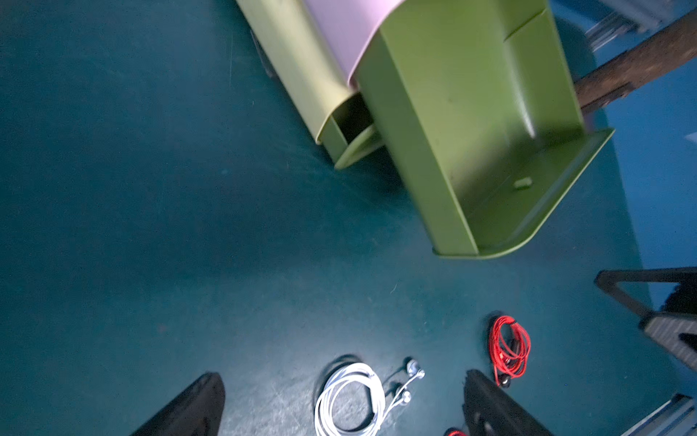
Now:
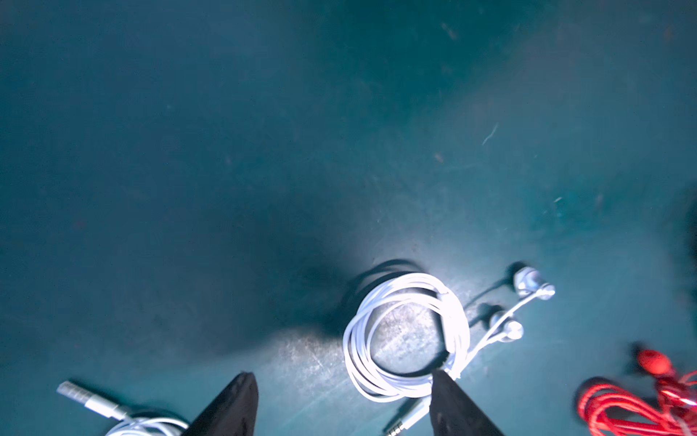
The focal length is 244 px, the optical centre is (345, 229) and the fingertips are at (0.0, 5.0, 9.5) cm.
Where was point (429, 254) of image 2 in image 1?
[364, 351]
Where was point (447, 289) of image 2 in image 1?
[373, 372]
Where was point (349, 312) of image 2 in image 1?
[319, 388]
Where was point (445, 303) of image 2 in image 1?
[372, 381]
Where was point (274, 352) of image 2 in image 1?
[270, 417]
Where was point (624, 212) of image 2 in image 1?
[454, 330]
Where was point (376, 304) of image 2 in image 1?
[336, 382]
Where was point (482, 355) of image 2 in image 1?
[392, 415]
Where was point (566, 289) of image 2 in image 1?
[431, 372]
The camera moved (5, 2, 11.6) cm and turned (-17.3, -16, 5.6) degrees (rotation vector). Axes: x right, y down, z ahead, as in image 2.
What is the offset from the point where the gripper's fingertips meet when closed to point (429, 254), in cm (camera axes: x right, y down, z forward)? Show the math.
In image 1: (364, 351)
Lens distortion: small, but non-square pixels can throw off triangulation
Estimated depth: about 13.1 cm
Right of the camera = (x - centre x) * depth / focal length = (429 - 345) * 13.1 / 244 = 4.5 cm
Down from the camera = (y - centre y) * depth / focal length = (254 - 229) * 13.1 / 244 = 1.3 cm
From the fingertips = (right, down, depth) - fingertips = (4.5, 1.3, 13.1) - (0.0, 5.0, 9.5) = (4.5, -3.7, 3.6) cm
Between the fingers? no
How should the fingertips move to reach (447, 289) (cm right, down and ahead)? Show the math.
In image 1: (373, 372)
Lens distortion: small
Corrected for the turn = (373, 372) rotated by (17.3, 16, -5.6) degrees = (449, 286)
Parallax in y = 286 - 289 = -3 px, too small to triangulate
Estimated depth: about 12.9 cm
Right of the camera: about 5.4 cm
Down from the camera: about 3.0 cm
From the fingertips = (right, down, depth) - fingertips = (5.4, 3.0, 12.9) - (0.0, 5.0, 9.5) = (5.4, -2.0, 3.4) cm
Between the fingers? no
